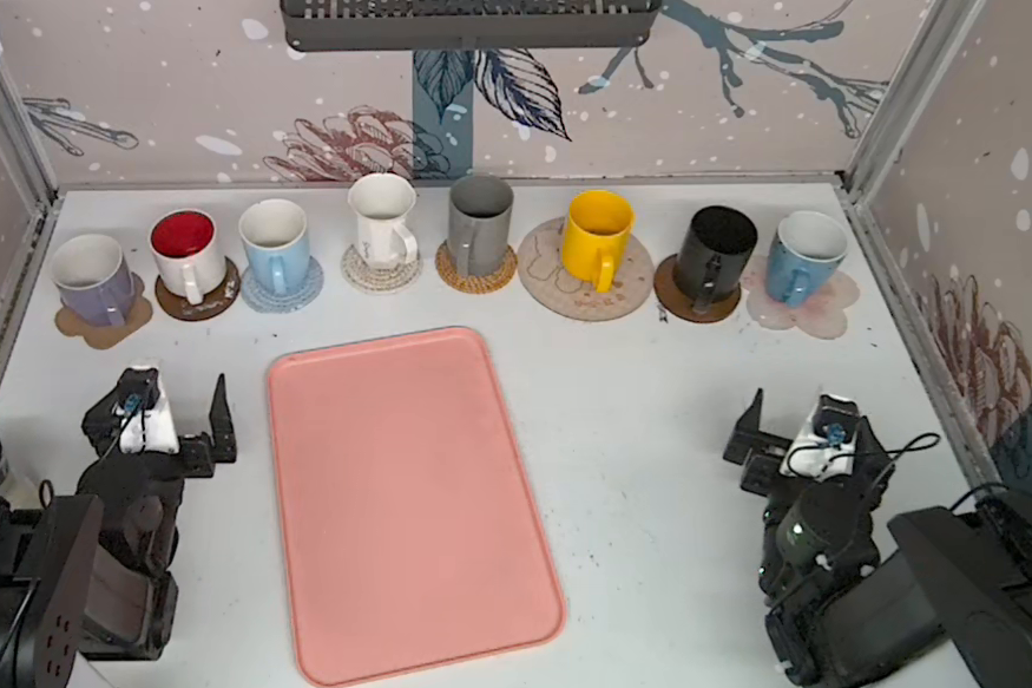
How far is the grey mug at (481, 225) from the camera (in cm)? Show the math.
True span ≈ 13.0 cm
Endpoints: (481, 174), (481, 276)
Span in pixels = 276 − 174 = 102 px
Focal length ≈ 860 px
Depth = focal length × true span / span in pixels = 860 × 13.0 / 102 = 109.6 cm
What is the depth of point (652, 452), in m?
0.970
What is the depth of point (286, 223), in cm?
107.5
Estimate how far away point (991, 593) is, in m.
0.477
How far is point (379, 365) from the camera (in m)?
1.038
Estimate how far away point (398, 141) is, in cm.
122.8
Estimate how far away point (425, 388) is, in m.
1.020
